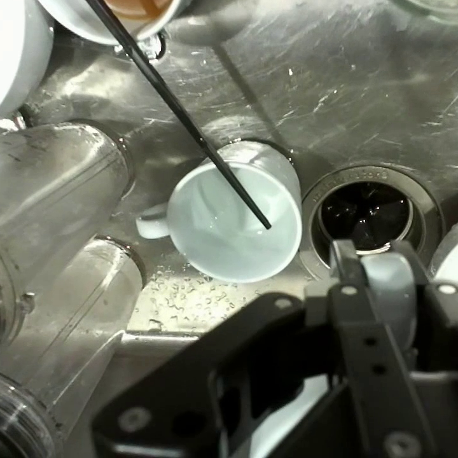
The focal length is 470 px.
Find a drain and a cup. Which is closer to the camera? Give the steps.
Drain: at (367, 205), depth ≈ 37.9 cm
Cup: at (240, 252), depth ≈ 32.1 cm
Compare the depths: 32.1 < 37.9
Closer: cup
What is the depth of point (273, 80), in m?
0.322
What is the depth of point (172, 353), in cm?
43.7
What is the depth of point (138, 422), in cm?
8.3
